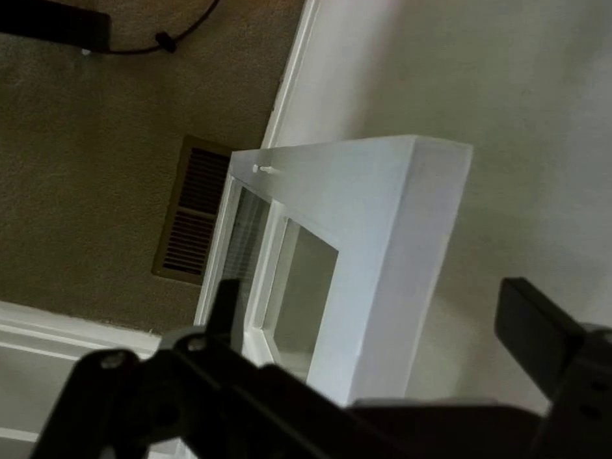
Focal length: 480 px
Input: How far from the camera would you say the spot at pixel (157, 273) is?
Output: about 1.138 metres
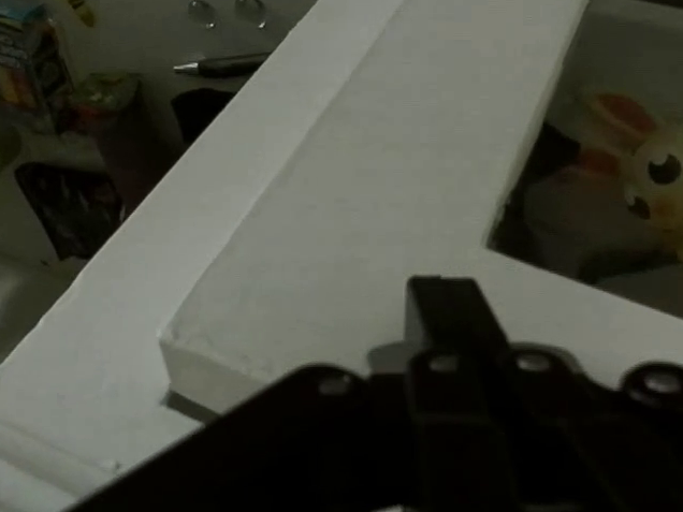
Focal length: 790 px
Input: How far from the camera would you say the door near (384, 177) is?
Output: about 0.199 metres
